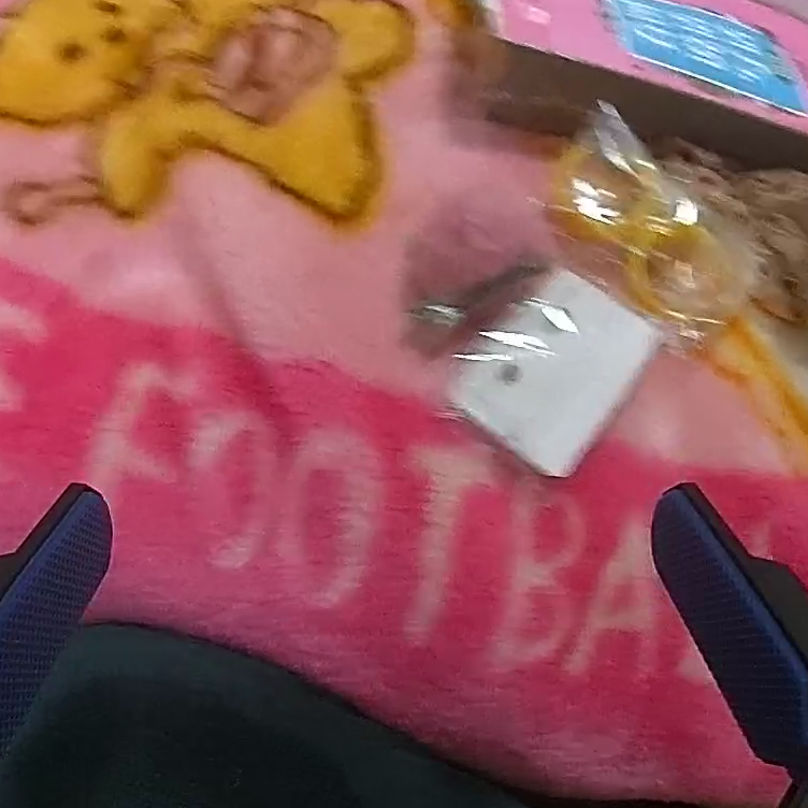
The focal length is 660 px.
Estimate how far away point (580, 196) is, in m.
0.220
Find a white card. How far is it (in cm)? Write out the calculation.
Location: (554, 368)
Endpoints: (492, 322), (617, 415)
Span in pixels = √((617 - 492)² + (415 - 322)²) = 156 px
True span ≈ 4.6 cm
Depth = focal length × true span / span in pixels = 660 × 4.6 / 156 = 19.5 cm
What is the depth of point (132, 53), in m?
0.262
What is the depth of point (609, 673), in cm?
15.6
